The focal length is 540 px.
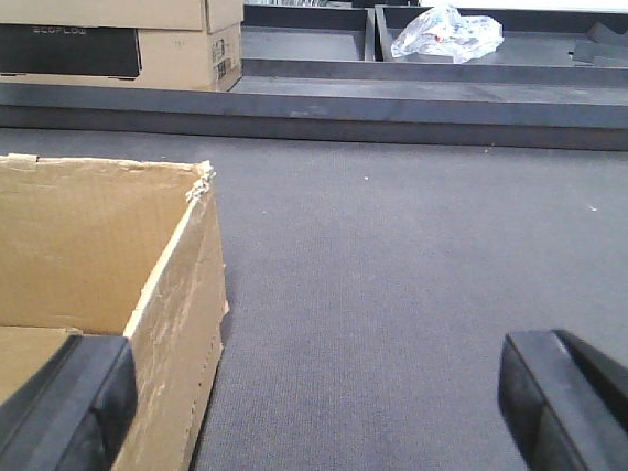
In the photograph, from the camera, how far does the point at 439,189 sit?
79.9 centimetres

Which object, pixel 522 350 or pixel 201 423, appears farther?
pixel 201 423

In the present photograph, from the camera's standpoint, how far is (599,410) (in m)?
0.08

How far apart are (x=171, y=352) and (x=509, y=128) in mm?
791

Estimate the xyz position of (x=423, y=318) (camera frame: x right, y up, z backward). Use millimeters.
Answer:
(115, -87, -573)

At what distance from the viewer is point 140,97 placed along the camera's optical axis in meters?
0.91

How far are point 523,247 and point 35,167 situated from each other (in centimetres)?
54.6

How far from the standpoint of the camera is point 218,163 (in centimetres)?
85.9

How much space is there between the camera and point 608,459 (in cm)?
7.5

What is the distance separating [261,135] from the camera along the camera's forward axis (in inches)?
37.37

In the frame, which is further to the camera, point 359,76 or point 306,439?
point 359,76

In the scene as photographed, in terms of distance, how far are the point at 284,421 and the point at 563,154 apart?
2.235 feet

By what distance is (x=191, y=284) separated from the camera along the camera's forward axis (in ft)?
1.16

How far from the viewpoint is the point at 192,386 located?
37.0cm

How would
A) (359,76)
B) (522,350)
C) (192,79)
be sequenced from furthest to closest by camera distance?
(359,76)
(192,79)
(522,350)

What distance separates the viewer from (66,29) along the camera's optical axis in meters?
0.84

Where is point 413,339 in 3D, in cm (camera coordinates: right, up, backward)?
(10.0, -10.3, -54.7)

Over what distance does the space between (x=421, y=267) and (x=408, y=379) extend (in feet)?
0.57

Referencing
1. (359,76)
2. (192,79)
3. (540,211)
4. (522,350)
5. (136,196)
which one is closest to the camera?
(522,350)

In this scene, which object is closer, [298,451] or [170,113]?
[298,451]

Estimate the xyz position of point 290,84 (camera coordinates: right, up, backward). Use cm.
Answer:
(-4.5, 28.9, -103.0)

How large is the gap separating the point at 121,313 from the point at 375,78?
29.07 inches

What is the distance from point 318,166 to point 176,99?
268 mm
